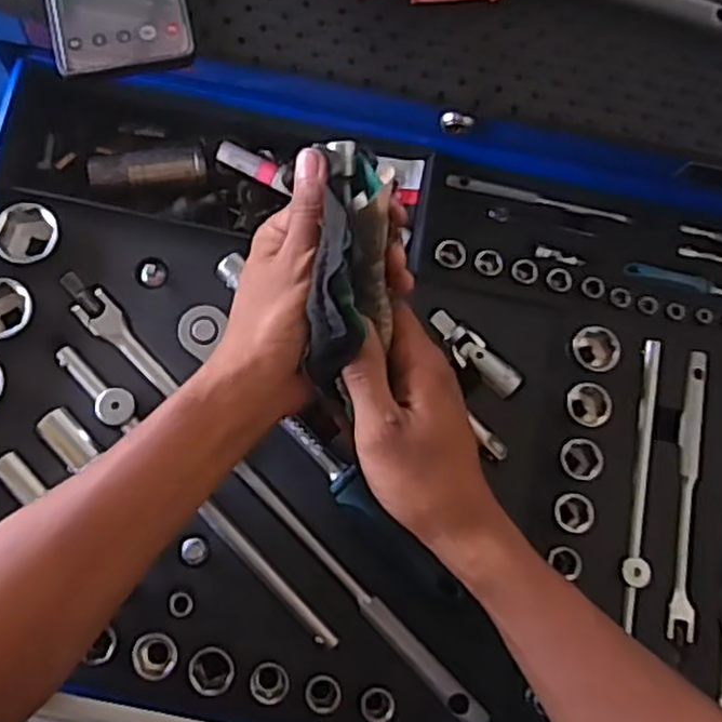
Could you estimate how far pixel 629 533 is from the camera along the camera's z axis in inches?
19.75

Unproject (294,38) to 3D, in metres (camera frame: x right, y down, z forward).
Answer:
(-0.041, -0.191, 0.451)

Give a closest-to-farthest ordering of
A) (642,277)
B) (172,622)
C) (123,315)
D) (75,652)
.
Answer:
(75,652) < (172,622) < (123,315) < (642,277)

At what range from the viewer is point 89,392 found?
0.459 metres

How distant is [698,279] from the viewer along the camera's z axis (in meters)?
0.548

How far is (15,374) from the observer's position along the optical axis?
452mm

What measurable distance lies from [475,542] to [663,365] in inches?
7.96

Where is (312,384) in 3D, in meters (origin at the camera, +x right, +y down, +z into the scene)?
(-0.028, 0.013, 0.426)

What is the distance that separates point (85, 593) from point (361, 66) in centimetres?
33.1

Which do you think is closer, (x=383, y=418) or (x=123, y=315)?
(x=383, y=418)

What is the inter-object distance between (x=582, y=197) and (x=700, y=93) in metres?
0.094

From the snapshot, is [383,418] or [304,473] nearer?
[383,418]

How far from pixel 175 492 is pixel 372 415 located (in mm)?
112

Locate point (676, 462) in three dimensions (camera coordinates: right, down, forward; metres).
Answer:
(0.200, 0.065, 0.520)

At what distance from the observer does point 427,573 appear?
47.1cm

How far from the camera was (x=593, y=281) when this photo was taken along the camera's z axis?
519 millimetres

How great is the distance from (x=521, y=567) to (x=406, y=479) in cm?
7.5

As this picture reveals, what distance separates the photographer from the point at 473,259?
515 millimetres

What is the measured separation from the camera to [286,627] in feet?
1.476

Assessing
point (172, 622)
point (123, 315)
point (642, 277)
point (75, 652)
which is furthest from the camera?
point (642, 277)

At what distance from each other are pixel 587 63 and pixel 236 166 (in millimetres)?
227

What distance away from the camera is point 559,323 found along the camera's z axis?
517mm
